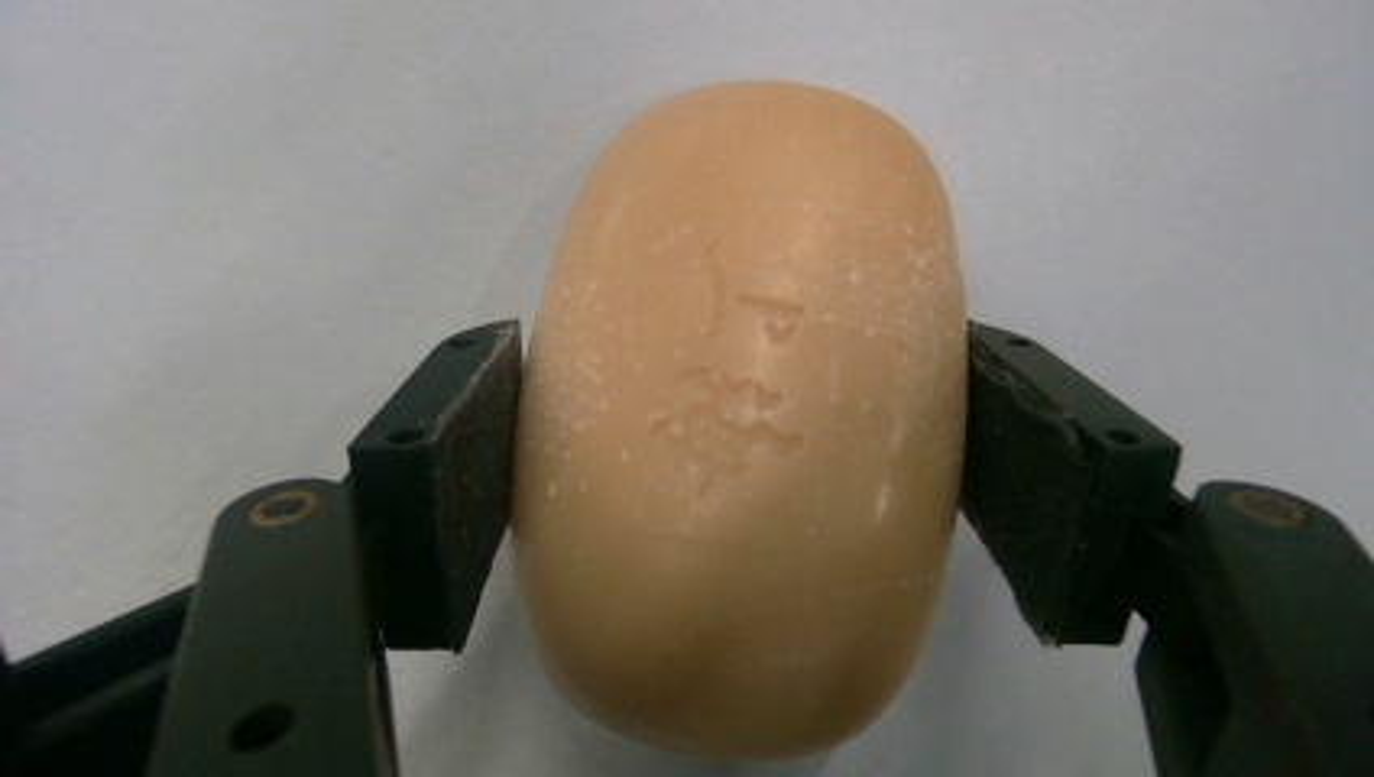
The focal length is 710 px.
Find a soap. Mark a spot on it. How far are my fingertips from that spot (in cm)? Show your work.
Where the fingertips would meet: pixel (718, 358), depth ≈ 10.8 cm
Soap: pixel (740, 432), depth ≈ 7.8 cm
Forward = object depth - fingertip depth = 7.8 - 10.8 = -3.0 cm
Right of the fingertips ≈ 0.1 cm
Down from the fingertips ≈ 0.9 cm
Straight-line distance = √(forward² + right² + down²) = √((-3.0)² + 0.1² + 0.9²) = 3.1 cm
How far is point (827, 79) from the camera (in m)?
0.12
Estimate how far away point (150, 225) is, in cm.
12.2
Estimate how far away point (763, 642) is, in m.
0.08
